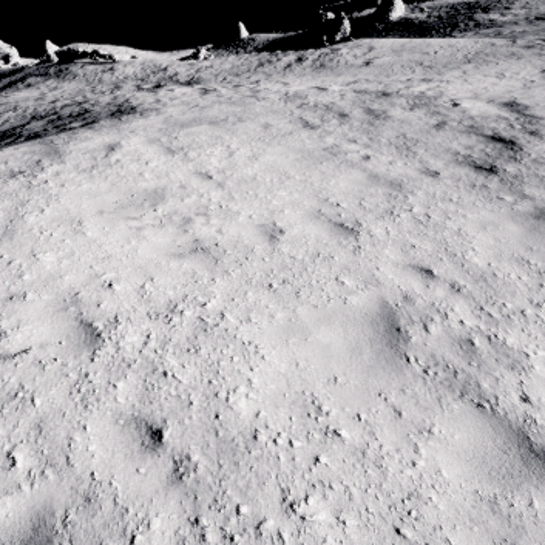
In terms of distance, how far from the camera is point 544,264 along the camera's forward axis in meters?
7.00

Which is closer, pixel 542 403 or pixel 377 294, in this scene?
pixel 542 403

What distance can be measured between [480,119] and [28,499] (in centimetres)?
1381

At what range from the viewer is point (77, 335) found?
470 centimetres

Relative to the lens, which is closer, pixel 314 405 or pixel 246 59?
pixel 314 405

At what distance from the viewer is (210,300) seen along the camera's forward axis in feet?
18.3

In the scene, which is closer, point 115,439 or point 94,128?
point 115,439

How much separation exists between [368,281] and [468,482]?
2.77m

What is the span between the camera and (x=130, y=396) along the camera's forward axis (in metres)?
4.15

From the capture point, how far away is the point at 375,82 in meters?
21.9

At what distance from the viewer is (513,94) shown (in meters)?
16.8

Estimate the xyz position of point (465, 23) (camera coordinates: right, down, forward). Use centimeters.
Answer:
(1698, -2235, 5174)

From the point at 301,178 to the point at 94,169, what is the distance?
11.9 feet

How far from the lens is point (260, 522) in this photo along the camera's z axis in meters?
3.35

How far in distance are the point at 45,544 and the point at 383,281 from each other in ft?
15.2

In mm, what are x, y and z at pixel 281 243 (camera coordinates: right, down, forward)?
(73, -369, 6948)

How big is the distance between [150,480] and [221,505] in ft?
1.88

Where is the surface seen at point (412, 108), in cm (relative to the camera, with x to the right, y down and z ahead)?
(373, -445, 1521)

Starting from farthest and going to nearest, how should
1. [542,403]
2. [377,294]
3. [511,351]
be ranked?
[377,294] → [511,351] → [542,403]

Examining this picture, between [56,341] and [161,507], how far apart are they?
6.89ft

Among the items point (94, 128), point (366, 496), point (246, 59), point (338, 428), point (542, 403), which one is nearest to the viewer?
point (366, 496)

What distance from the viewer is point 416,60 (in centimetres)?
2670

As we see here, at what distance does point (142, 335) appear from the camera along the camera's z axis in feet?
15.8
